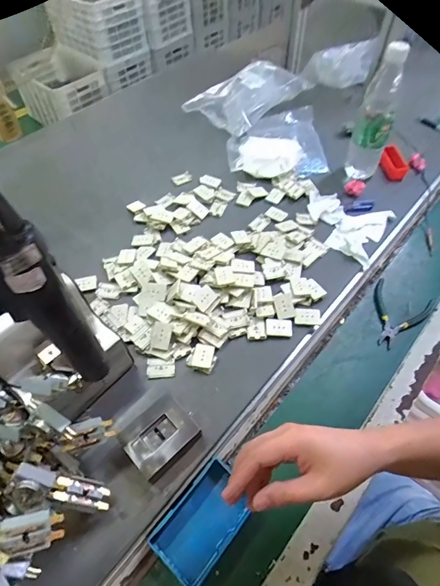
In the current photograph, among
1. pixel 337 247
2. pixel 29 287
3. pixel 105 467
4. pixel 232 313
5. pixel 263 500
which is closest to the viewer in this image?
pixel 29 287

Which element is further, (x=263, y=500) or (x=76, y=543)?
(x=76, y=543)

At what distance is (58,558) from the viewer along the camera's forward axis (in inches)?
14.33

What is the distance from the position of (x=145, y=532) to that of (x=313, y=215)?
535 millimetres

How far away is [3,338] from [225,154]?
1.736 ft

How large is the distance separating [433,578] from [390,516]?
0.19m

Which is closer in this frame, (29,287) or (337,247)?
(29,287)

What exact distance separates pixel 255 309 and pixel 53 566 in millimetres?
374

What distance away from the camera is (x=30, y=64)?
1984mm

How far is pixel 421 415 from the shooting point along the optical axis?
63.6cm

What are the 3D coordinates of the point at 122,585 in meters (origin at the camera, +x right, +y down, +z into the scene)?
(-0.104, 0.313, 0.379)

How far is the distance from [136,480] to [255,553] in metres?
0.16

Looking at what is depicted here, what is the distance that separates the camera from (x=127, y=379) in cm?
48.5

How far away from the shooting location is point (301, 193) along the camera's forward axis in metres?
0.66

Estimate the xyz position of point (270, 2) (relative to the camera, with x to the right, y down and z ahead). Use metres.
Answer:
(0.289, -1.670, 2.032)

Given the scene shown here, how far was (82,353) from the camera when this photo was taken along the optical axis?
1.081 ft

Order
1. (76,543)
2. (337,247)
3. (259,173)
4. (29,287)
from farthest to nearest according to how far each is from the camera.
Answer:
(259,173)
(337,247)
(76,543)
(29,287)

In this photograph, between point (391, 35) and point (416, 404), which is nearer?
point (416, 404)

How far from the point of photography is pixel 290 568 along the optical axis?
0.39 m

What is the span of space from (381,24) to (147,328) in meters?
0.80

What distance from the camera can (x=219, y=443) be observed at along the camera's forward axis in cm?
44.3

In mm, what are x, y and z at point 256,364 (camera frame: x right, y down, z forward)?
(52, 103, 511)

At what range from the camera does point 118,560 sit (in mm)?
378
